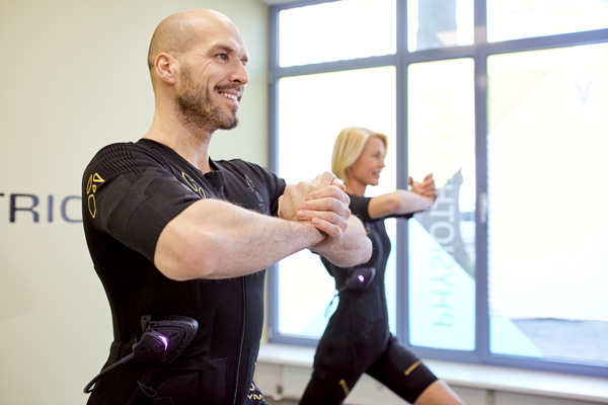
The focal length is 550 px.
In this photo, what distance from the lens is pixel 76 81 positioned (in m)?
2.72

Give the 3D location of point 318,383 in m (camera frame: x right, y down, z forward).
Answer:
(0.07, 0.82, 2.47)

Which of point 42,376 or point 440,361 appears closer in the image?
point 42,376

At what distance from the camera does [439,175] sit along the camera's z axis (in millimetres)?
4035

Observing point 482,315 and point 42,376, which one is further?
point 482,315

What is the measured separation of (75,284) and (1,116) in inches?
34.6

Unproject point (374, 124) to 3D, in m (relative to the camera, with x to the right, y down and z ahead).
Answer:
(0.55, -0.61, 4.28)

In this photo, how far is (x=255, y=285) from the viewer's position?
128 cm

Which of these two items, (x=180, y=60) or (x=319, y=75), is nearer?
(x=180, y=60)

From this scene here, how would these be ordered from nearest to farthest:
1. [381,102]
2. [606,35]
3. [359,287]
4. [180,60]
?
[180,60] < [359,287] < [606,35] < [381,102]

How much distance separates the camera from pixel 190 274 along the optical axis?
34.4 inches

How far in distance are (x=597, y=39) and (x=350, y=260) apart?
315cm

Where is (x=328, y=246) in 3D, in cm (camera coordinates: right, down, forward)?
(5, 9, 114)

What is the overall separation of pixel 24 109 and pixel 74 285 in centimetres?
88

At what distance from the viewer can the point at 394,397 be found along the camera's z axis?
3.65 m

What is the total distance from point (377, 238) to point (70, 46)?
1.76m

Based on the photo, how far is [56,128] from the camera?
2.61 meters

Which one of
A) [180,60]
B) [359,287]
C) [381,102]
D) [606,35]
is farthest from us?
[381,102]

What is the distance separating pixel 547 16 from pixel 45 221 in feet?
11.2

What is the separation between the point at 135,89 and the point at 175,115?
77.5 inches

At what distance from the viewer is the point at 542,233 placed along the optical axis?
3.72 meters

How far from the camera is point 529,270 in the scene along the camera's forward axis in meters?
3.76

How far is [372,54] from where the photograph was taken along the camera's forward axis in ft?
14.1
